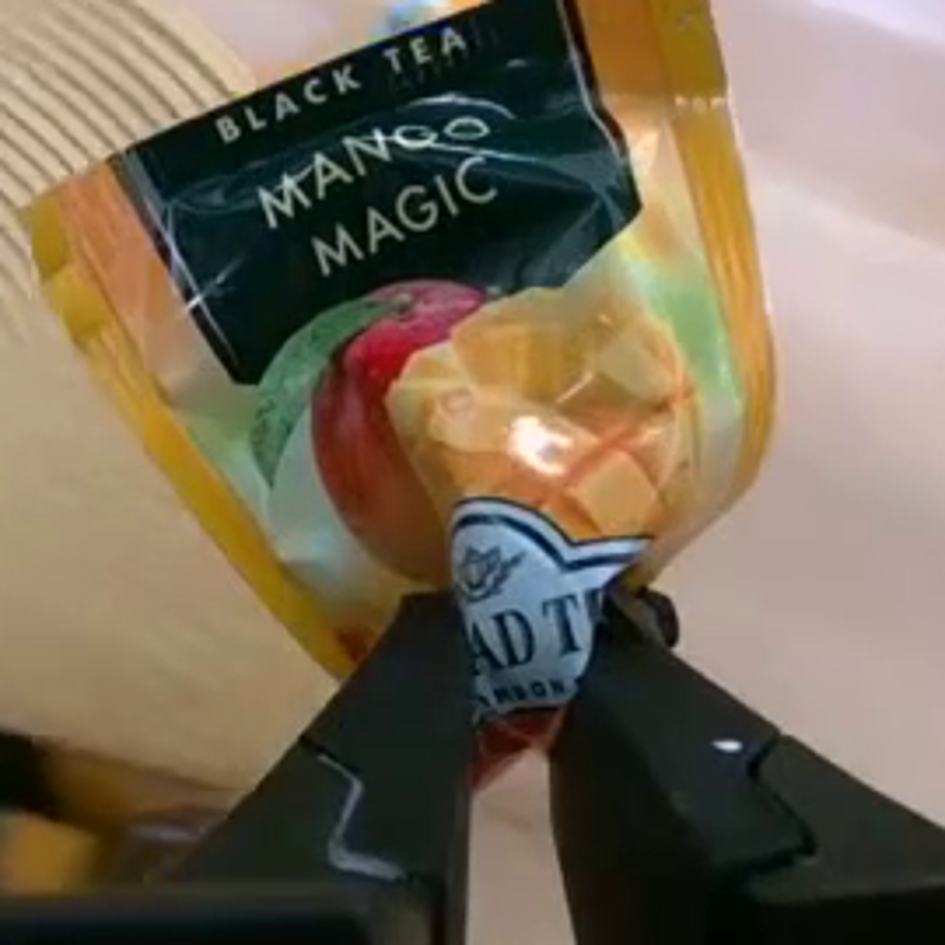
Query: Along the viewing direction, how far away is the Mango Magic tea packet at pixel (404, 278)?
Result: Around 115 mm
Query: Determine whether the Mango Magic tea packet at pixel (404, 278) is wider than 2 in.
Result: Yep
